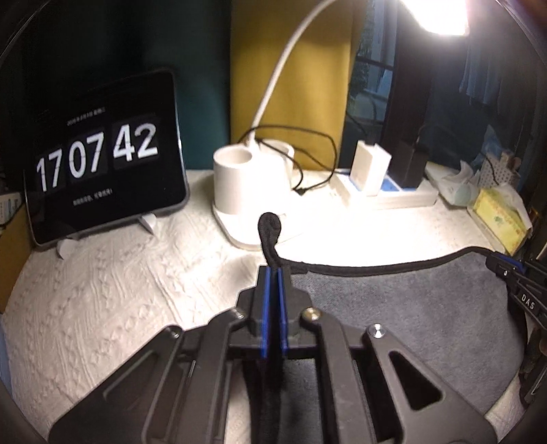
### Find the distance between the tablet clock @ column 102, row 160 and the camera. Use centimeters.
17.8 centimeters or so.

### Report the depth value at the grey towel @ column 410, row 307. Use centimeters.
Somewhere near 14.7 centimeters.

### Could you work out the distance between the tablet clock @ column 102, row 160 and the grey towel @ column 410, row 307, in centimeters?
Roughly 35.5 centimeters.

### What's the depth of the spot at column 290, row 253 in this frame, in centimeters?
The spot at column 290, row 253 sits about 20.1 centimeters away.

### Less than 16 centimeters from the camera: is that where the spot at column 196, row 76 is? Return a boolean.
False

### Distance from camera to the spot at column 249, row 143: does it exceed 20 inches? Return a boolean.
False

